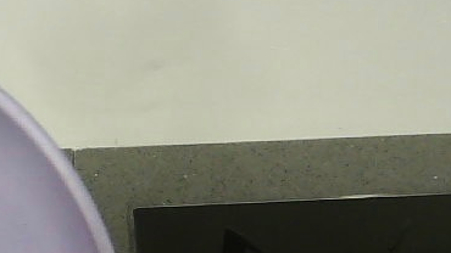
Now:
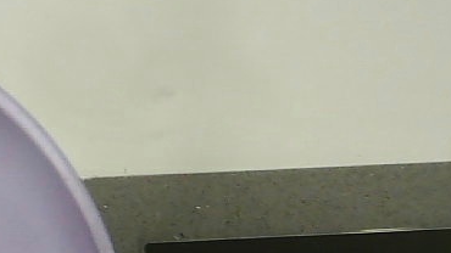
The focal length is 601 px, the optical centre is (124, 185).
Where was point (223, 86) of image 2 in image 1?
[209, 59]
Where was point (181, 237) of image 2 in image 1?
[168, 203]
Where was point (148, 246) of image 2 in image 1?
[136, 211]
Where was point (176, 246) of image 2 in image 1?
[163, 211]
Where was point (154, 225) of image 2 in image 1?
[143, 192]
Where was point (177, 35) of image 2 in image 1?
[165, 9]
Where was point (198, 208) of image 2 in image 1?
[185, 177]
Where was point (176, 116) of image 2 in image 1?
[164, 88]
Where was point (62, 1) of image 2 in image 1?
out of view
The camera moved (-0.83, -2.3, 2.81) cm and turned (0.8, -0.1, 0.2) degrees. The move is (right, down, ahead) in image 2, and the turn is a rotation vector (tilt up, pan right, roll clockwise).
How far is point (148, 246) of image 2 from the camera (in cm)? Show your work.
Match in image 1: (136, 211)
Lens distortion: small
Corrected for the turn = (136, 211) rotated by (-0.8, 0.1, -0.2) degrees = (137, 219)
Parallax in y = 219 - 246 = -27 px
Pixels from centre = 219 - 185 = 34 px
Depth = (focal length * move down - pixels from centre * move ahead) / parallax = (601 * (-2.3) - 34 * 2.81) / (-27) = (-1382.3 - 95.54) / (-27) = -1477.84 / (-27) = 54.7 cm
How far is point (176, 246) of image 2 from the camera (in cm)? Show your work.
Match in image 1: (163, 211)
Lens distortion: small
Corrected for the turn = (163, 211) rotated by (-0.8, 0.1, -0.2) degrees = (164, 219)
Parallax in y = 219 - 246 = -27 px
Pixels from centre = 219 - 185 = 34 px
Depth = (focal length * move down - pixels from centre * move ahead) / parallax = (601 * (-2.3) - 34 * 2.81) / (-27) = (-1382.3 - 95.54) / (-27) = -1477.84 / (-27) = 54.7 cm
